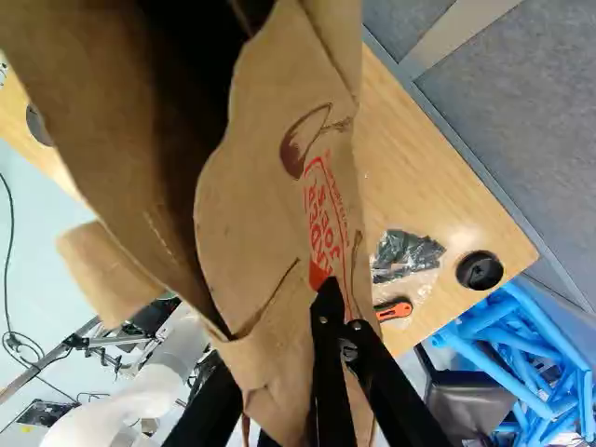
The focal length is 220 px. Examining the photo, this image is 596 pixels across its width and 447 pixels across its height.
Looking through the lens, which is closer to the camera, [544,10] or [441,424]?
[544,10]

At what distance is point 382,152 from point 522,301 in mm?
1200

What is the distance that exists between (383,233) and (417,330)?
27.4 centimetres

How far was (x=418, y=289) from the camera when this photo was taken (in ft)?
1.674

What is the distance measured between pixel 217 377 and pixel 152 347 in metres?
0.961

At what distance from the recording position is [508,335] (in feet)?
3.620

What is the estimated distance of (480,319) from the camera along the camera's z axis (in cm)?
105.0

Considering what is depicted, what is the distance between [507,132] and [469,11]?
0.614 feet

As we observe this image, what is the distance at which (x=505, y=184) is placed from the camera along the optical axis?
45.2cm

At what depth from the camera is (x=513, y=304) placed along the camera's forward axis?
1.077 meters

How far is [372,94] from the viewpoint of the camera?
39.2 cm

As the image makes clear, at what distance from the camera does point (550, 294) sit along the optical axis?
2.343 feet

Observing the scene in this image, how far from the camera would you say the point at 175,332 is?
2.209 ft

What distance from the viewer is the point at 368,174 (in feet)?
1.429

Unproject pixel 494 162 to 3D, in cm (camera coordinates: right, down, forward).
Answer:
(36.2, -13.4, 42.6)

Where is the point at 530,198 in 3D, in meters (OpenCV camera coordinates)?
(0.431, -0.064, 0.422)

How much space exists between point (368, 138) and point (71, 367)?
278.2cm

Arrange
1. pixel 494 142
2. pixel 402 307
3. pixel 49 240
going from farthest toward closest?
pixel 49 240, pixel 402 307, pixel 494 142

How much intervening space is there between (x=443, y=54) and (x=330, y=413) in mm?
430

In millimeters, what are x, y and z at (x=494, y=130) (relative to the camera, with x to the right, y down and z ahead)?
(301, -162, 353)

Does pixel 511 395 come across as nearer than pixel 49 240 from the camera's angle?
Yes

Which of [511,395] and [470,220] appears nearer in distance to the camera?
[470,220]

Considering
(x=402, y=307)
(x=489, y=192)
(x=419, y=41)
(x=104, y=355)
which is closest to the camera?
(x=419, y=41)
